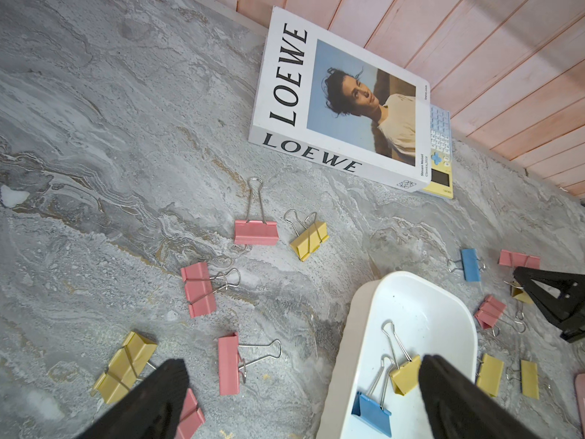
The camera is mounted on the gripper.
Question: For this image, determine the depth of the spot at (x=317, y=49).
Answer: 341 millimeters

Question: For this image, determine the depth of the spot at (x=422, y=21).
Answer: 346 millimeters

Question: For this image, determine the depth of the spot at (x=172, y=30).
Answer: 330 millimeters

Question: For this image, determine the depth of the spot at (x=123, y=377).
Answer: 222 millimeters

Question: For this image, determine the depth of the spot at (x=150, y=399).
Answer: 74 millimeters

Question: For this image, determine the depth of the spot at (x=362, y=170).
Answer: 351 millimeters

Question: Find the depth of the spot at (x=202, y=134).
Answer: 311 millimeters

